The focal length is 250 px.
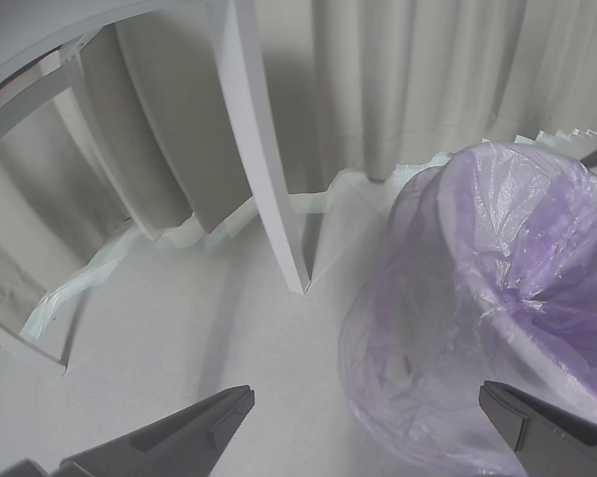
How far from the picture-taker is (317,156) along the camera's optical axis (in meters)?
0.460

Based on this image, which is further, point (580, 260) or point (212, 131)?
point (212, 131)

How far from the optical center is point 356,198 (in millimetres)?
526

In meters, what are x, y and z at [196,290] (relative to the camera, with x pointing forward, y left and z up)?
(0.420, 0.179, -0.085)

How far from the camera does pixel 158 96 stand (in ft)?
1.033

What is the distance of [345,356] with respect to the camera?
0.943 feet

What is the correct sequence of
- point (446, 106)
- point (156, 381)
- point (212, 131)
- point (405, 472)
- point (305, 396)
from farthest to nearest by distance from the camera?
point (446, 106), point (212, 131), point (156, 381), point (305, 396), point (405, 472)

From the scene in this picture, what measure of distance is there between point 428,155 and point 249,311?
1.720 ft

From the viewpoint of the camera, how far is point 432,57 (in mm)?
369

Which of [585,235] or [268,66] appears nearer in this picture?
[585,235]

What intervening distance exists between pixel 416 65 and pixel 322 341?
20.09 inches

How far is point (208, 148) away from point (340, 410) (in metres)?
0.445

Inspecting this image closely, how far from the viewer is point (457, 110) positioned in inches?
19.08

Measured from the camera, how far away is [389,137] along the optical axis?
45.3cm

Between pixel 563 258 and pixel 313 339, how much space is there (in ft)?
1.014

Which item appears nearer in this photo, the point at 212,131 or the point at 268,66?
the point at 268,66

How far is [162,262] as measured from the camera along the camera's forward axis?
49.5 centimetres

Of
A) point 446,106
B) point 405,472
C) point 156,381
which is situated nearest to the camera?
point 405,472

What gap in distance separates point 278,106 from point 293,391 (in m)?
0.428

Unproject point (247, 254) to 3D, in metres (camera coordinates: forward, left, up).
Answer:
(0.458, 0.093, -0.029)

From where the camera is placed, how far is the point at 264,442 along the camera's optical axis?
0.235 meters

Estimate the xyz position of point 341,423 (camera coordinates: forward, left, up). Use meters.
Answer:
(0.233, -0.039, -0.210)

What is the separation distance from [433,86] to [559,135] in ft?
3.159
